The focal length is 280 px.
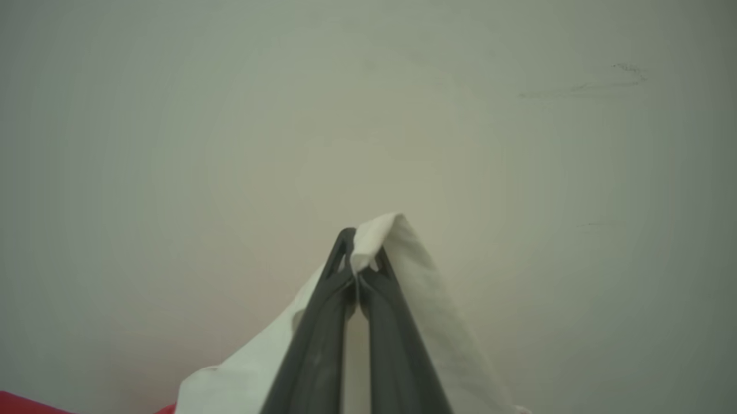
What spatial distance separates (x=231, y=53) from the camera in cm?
29.7

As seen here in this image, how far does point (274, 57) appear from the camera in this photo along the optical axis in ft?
0.96

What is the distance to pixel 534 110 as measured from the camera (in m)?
0.27

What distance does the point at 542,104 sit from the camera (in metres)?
0.26

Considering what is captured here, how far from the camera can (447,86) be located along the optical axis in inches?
10.82

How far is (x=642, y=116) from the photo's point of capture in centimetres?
25.3

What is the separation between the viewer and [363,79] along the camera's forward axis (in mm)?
284
